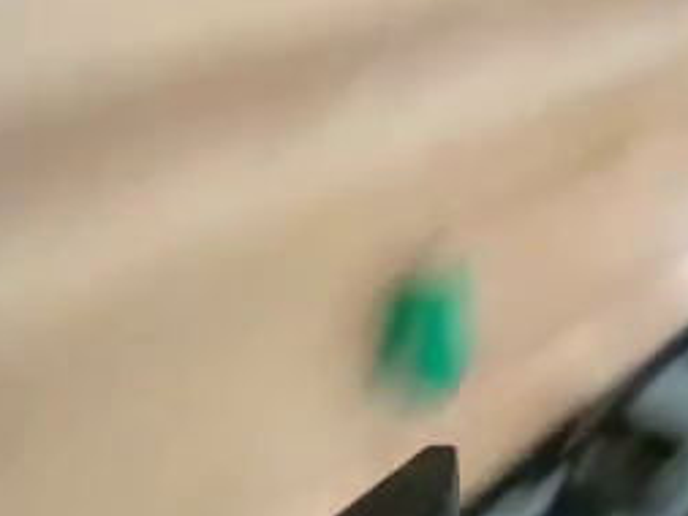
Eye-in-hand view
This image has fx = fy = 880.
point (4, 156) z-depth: 19.7 cm
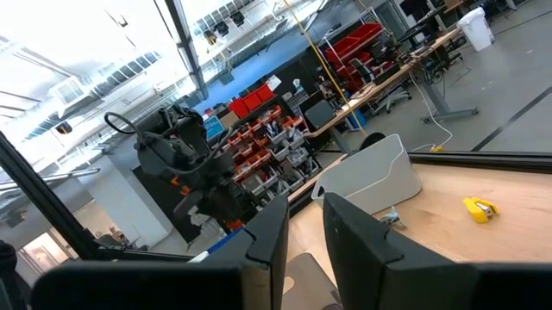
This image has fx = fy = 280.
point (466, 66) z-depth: 412.7 cm
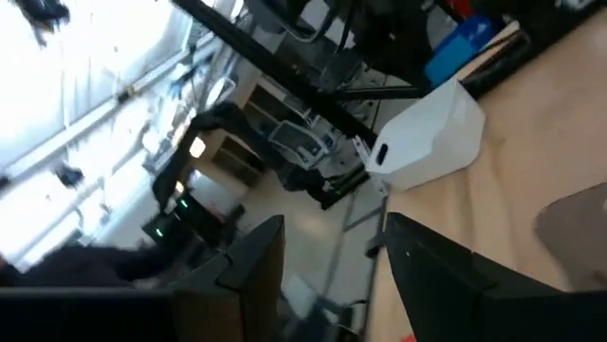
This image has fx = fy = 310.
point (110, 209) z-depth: 430.1 cm
